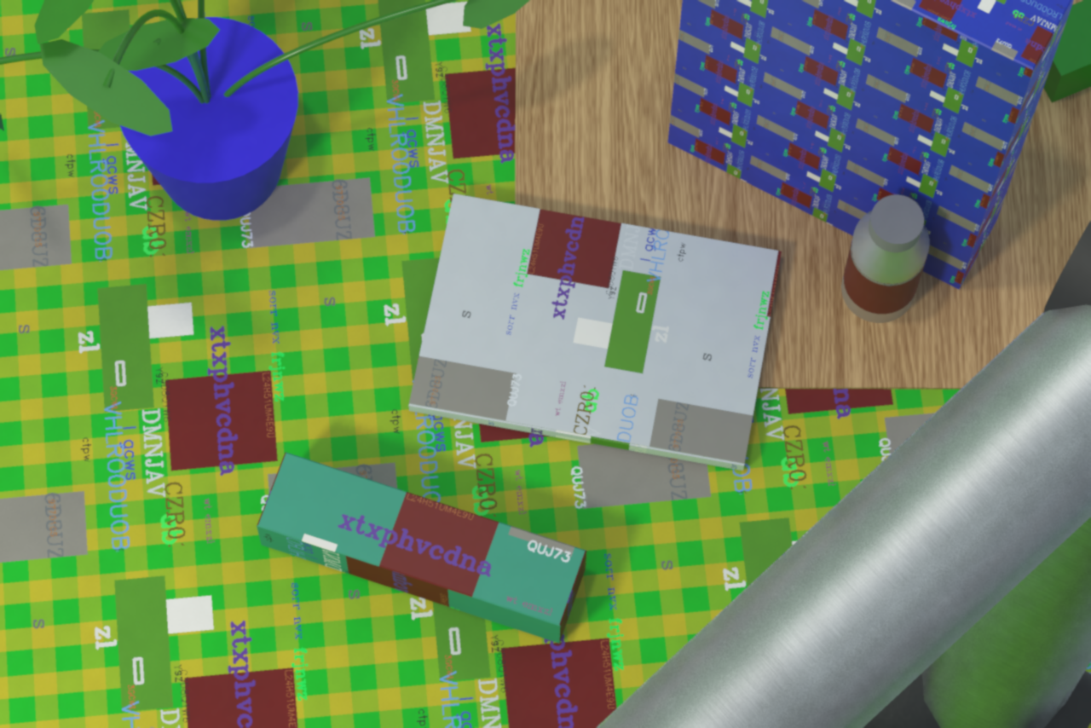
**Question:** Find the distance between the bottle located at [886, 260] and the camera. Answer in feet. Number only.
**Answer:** 6.3

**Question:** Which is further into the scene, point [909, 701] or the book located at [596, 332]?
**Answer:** book located at [596, 332]

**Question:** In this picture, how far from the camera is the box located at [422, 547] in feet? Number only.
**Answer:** 6.3

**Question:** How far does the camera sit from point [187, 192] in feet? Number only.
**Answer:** 6.4

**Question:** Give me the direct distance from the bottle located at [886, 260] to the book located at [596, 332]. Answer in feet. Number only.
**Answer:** 0.6

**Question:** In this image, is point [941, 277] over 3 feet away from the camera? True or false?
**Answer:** True.

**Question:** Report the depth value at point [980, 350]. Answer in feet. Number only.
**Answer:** 6.5

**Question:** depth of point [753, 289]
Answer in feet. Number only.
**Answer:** 6.5

